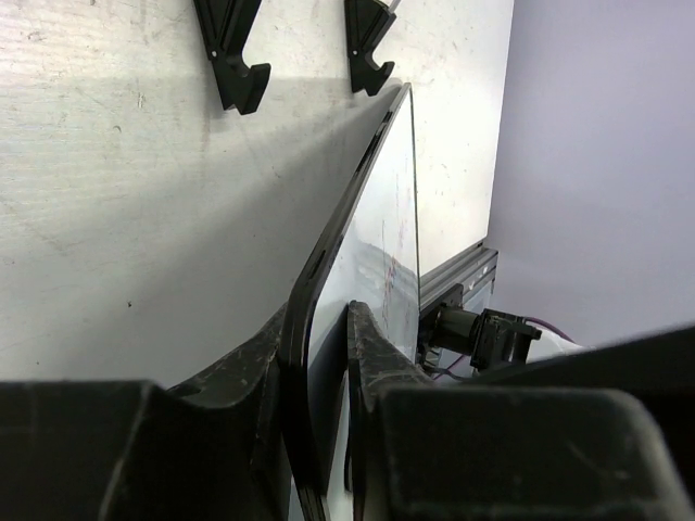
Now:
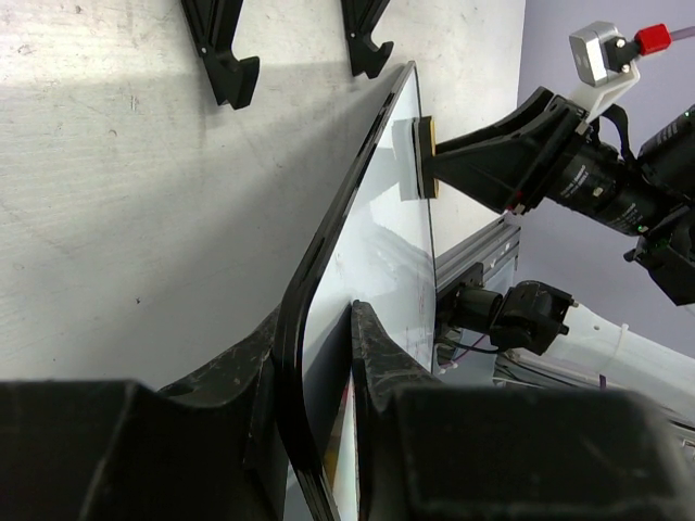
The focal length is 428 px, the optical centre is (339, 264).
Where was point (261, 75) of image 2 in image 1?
[269, 83]
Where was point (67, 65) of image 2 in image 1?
[77, 56]
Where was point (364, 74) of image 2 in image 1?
[364, 91]
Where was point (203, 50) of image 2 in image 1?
[213, 53]
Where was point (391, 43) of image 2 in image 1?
[392, 64]
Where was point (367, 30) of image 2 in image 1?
[369, 49]
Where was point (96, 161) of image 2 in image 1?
[98, 156]
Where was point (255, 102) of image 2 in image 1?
[260, 109]
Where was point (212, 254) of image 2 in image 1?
[207, 260]
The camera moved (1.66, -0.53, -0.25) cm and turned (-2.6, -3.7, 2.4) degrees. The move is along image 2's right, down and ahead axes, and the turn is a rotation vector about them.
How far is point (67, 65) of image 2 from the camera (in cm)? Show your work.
Same point in image 1: (77, 56)
Lens distortion: small
Corrected for the turn = (77, 56) rotated by (2.6, 3.7, -2.4) degrees = (100, 50)
Parallax in x = 100 − 67 = 33 px
Pixels from centre = 100 − 339 = -239 px
Depth = (focal length × move right − pixels from centre × move ahead) / parallax = (428 × 1.66 − (-239) × (-0.25)) / 33 = (710.48 − 59.75) / 33 = 650.73 / 33 = 19.7 cm
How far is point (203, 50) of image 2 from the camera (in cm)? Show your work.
Same point in image 1: (213, 53)
Lens distortion: small
Corrected for the turn = (213, 53) rotated by (2.6, 3.7, -2.4) degrees = (231, 37)
Parallax in x = 231 − 203 = 28 px
Pixels from centre = 231 − 339 = -108 px
Depth = (focal length × move right − pixels from centre × move ahead) / parallax = (428 × 1.66 − (-108) × (-0.25)) / 28 = (710.48 − 27) / 28 = 683.48 / 28 = 24.4 cm
